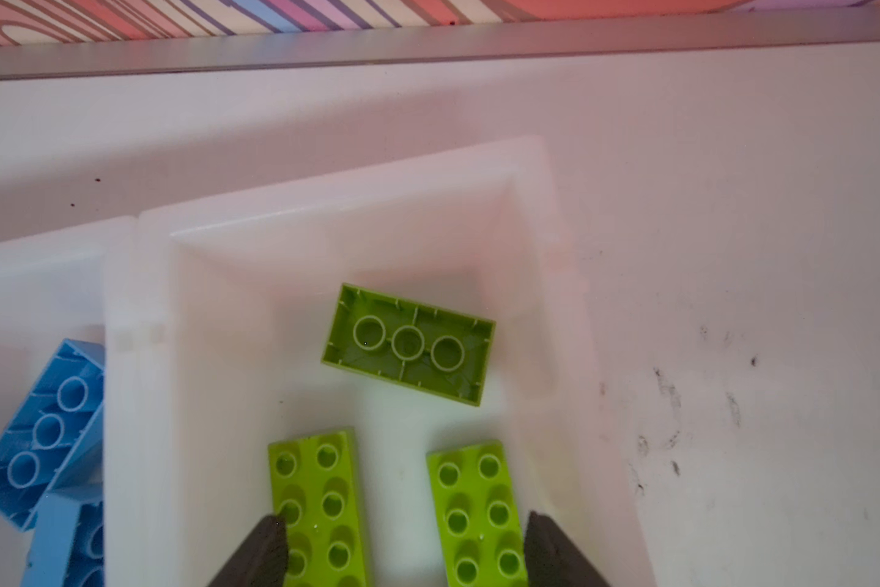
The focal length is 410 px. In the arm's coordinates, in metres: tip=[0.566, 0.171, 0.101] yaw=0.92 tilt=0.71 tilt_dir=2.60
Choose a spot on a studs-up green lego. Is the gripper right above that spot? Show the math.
Studs-up green lego: at (477, 516)
Going straight down, the gripper lands at: (413, 481)
Error right in the picture ≈ 0.026 m
Error up in the picture ≈ -0.011 m
Picture right, in the arm's axes = (cos(yaw), sin(yaw)) = (cos(0.92), sin(0.92)) = (0.606, 0.796)
Picture up, in the arm's axes = (-sin(yaw), cos(yaw)) = (-0.796, 0.606)
Move = error right * picture right + error up * picture up = 0.026 * (0.606, 0.796) + (-0.011) * (-0.796, 0.606) = (0.025, 0.014) m
Goal = tip + move = (0.566, 0.171) + (0.025, 0.014) = (0.591, 0.185) m
Length of the move = sqrt(0.025^2 + 0.014^2) = 0.029 m
Lined up (within 0.02 m)? 0.029 >= 0.02, so no
